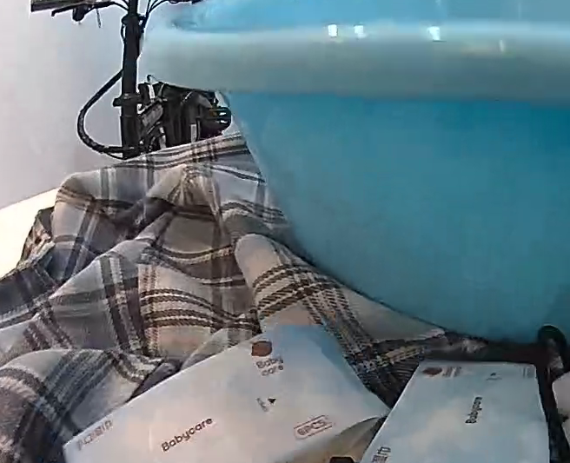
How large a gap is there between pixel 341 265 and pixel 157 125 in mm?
1402

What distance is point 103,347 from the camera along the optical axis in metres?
0.213

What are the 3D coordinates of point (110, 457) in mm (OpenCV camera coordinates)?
(-49, 55, 127)

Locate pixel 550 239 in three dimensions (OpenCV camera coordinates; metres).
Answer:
(0.067, 0.001, 0.124)

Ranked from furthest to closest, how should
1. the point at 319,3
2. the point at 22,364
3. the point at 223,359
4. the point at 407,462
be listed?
the point at 319,3 > the point at 22,364 > the point at 223,359 > the point at 407,462

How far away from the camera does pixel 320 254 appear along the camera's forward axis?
190 millimetres

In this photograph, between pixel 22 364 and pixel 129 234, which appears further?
pixel 129 234

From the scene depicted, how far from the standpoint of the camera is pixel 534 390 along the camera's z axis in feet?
0.401

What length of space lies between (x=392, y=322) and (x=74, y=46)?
1.832 meters

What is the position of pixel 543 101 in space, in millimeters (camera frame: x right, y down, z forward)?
(40, -23, 78)

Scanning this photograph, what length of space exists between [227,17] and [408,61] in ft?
0.573

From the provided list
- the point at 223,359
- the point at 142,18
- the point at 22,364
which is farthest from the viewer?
the point at 142,18

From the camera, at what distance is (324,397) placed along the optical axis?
0.419 feet

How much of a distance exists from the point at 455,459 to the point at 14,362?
0.147 metres

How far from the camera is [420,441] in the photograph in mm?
111

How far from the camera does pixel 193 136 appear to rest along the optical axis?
5.811ft

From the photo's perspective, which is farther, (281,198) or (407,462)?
(281,198)

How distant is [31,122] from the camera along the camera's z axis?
1.373 meters

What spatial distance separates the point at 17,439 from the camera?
0.141 meters

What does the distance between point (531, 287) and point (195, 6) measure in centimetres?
19.0

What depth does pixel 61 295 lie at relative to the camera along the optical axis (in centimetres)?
21.7

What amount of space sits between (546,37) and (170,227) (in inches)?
9.33

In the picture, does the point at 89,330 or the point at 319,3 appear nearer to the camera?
the point at 89,330
